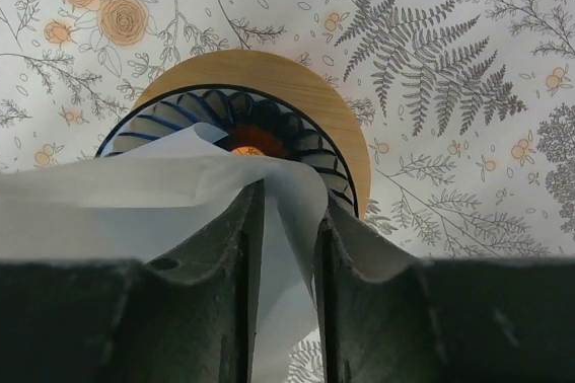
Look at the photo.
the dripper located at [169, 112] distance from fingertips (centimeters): 5.2
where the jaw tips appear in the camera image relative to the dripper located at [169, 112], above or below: below
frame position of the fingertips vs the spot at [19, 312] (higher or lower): higher
